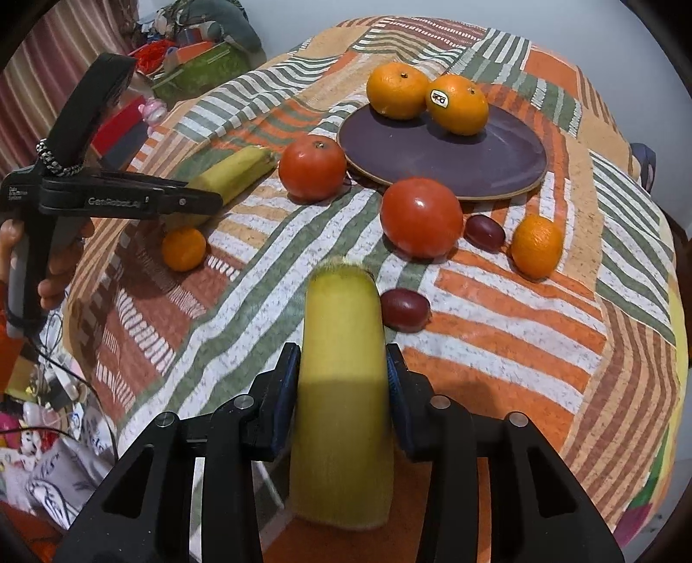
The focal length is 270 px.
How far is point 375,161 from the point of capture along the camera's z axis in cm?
19.7

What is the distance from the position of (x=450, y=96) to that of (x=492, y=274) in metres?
0.157

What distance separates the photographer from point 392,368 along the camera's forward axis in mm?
97

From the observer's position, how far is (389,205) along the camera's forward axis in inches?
5.38

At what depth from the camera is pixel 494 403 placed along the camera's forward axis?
99mm

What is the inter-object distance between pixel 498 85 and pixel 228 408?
1.429 ft

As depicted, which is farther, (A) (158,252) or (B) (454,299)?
(A) (158,252)

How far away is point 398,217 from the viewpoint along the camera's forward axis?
13.4 cm

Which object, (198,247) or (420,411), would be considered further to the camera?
(198,247)

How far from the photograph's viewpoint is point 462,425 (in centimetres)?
6.3

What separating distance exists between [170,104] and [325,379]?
1756 millimetres

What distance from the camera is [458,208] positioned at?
131 millimetres

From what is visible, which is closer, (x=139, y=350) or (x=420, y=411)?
(x=420, y=411)

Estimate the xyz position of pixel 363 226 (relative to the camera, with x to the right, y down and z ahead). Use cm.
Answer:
(1.6, -3.9, 16.9)

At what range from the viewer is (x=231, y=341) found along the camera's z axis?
137 mm

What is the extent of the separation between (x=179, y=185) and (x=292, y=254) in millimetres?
129

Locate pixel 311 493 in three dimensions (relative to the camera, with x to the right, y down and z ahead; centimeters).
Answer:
(-0.8, 6.3, 6.4)
